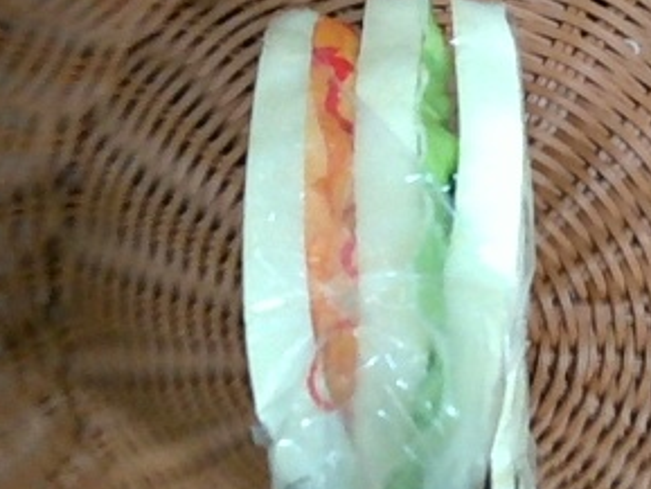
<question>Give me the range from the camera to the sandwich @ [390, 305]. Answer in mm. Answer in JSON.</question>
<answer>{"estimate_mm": 135}</answer>
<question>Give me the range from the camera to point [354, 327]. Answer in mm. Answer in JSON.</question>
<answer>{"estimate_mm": 135}</answer>
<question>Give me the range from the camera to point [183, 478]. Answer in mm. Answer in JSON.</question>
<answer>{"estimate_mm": 265}</answer>
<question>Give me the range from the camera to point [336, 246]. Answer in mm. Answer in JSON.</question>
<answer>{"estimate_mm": 140}</answer>
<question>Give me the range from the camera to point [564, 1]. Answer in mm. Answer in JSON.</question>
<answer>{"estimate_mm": 212}</answer>
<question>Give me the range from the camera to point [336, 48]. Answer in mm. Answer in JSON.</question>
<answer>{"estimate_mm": 152}</answer>
